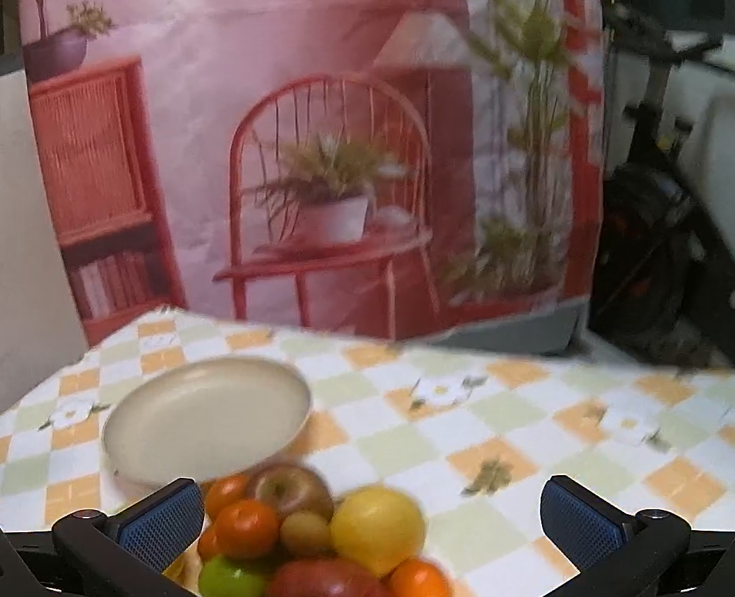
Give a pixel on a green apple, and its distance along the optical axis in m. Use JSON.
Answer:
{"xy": [228, 583], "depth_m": 0.252}

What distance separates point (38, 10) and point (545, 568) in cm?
104.4

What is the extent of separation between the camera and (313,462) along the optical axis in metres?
0.410

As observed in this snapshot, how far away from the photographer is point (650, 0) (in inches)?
53.75

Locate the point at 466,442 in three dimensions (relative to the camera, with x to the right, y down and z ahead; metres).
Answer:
(0.083, 0.120, 0.418)

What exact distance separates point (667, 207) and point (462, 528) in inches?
44.95

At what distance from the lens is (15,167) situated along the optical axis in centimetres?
98.5

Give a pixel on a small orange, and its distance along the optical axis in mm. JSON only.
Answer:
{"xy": [421, 587], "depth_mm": 252}

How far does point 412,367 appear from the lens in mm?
545

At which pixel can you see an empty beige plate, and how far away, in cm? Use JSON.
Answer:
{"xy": [132, 430], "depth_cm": 44.3}

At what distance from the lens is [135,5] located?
741 millimetres

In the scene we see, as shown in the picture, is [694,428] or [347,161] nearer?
[694,428]

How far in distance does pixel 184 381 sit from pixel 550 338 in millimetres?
1114

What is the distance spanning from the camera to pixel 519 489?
1.179 feet

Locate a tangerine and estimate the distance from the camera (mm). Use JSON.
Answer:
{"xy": [249, 526], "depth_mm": 262}

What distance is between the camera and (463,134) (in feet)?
3.526

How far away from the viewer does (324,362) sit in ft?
1.863

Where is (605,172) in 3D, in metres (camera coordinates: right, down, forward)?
(0.656, -0.365, 1.313)

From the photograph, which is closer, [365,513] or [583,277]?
[365,513]

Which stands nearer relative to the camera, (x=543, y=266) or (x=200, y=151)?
(x=200, y=151)

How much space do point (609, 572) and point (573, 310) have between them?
1.416 metres

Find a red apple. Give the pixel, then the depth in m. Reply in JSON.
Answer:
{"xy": [326, 591], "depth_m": 0.229}

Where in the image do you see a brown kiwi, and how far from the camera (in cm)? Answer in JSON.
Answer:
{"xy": [307, 530], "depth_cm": 26.9}
